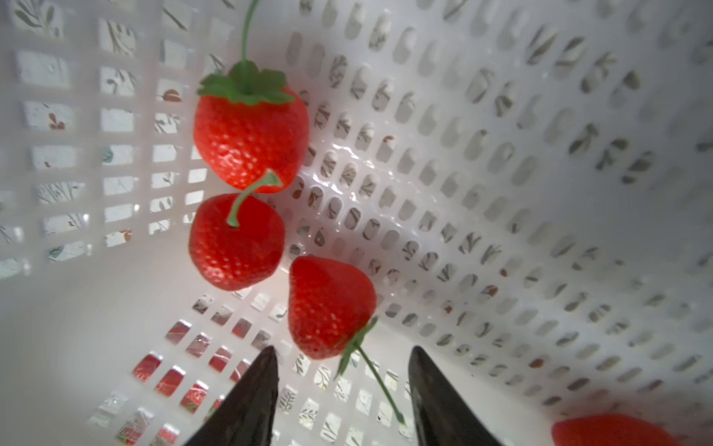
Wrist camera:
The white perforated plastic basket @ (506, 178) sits 8.9 cm from the gripper's fingertips.
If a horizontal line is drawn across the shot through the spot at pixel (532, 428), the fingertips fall above it.
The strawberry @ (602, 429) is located 12.9 cm from the end effector's fingertips.
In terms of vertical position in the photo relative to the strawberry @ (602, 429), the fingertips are further up.
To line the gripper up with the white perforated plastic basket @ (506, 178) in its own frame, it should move 6.1 cm to the right and 5.8 cm up.
